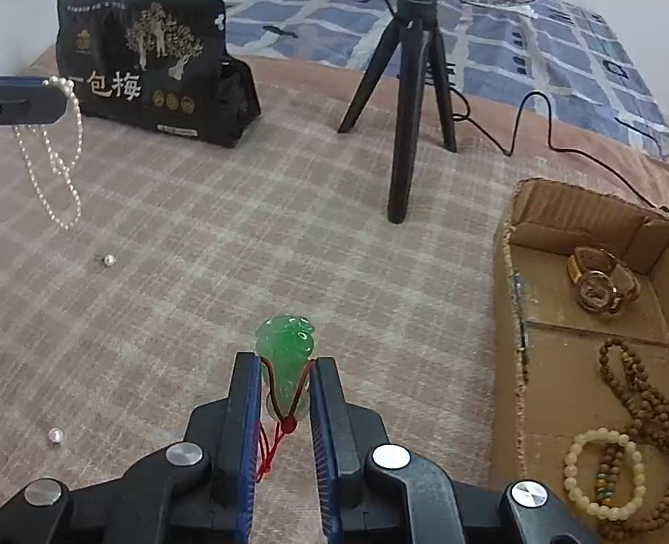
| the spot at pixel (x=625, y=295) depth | 29 cm |
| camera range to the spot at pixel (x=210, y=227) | 34 cm |
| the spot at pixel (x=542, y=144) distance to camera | 47 cm |
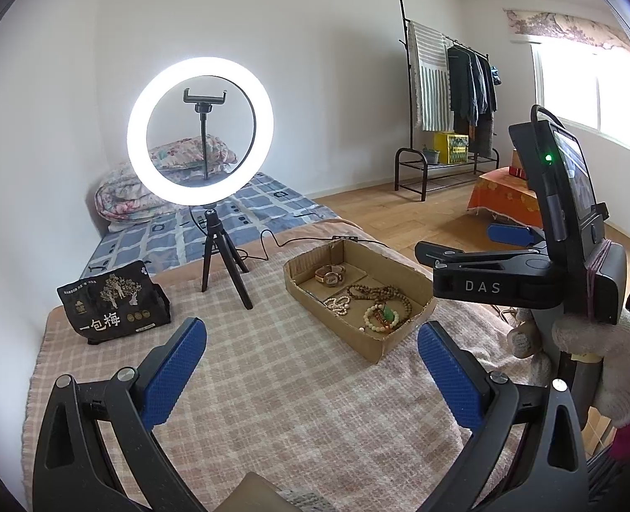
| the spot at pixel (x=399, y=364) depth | 35 cm |
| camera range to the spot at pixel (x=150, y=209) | 103 cm |
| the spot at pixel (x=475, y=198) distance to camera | 145 cm |
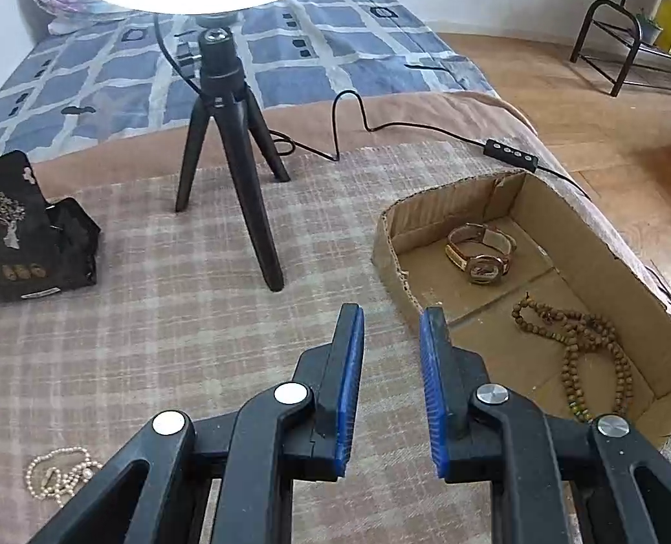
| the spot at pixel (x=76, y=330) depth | 29 cm |
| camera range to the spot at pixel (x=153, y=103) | 51 cm |
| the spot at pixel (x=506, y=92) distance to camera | 119 cm |
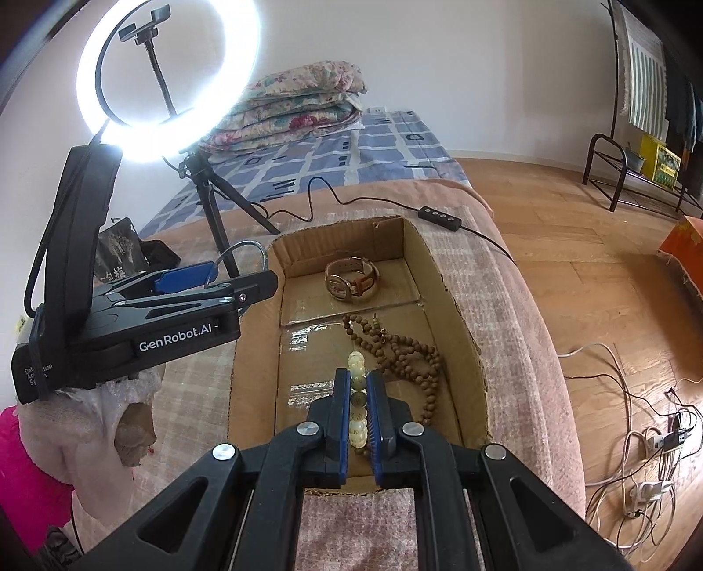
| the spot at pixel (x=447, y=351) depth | 21 cm |
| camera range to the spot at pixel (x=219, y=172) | 86 cm |
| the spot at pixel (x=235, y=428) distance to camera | 16 cm |
